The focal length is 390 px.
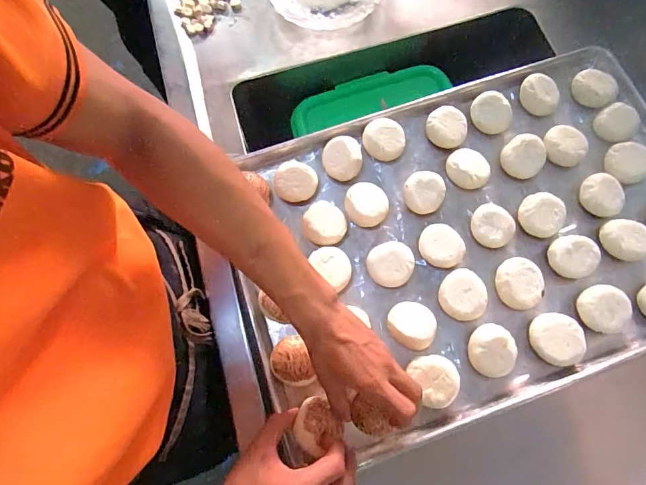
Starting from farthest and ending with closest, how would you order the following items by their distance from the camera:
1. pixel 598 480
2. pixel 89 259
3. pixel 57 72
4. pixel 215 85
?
pixel 215 85 → pixel 598 480 → pixel 89 259 → pixel 57 72

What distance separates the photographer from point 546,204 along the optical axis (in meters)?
0.484

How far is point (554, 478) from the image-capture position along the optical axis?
17.33 inches

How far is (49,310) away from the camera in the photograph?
283 millimetres

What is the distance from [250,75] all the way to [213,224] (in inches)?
13.58

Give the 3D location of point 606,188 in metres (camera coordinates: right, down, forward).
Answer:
(0.371, -0.071, 0.485)

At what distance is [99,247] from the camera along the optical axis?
1.114 ft

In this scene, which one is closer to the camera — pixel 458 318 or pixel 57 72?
pixel 57 72

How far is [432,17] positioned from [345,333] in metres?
0.528

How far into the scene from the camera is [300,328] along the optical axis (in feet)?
1.287

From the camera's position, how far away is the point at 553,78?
55.7 cm

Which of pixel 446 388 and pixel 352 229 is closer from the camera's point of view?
pixel 446 388

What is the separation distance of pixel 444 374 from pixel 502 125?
13.42 inches

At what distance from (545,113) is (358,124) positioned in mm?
280

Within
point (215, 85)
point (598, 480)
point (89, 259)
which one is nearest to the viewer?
point (89, 259)

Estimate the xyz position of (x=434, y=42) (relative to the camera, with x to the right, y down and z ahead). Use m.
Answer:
(0.186, -0.331, 0.621)

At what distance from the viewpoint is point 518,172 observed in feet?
1.694

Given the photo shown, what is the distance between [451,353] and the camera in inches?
18.81

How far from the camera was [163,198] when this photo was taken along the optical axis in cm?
35.4

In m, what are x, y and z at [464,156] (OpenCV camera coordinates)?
(0.193, -0.116, 0.515)

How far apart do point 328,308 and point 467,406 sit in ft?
0.696

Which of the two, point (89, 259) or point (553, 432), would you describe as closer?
point (89, 259)

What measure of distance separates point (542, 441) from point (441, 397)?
0.140 metres
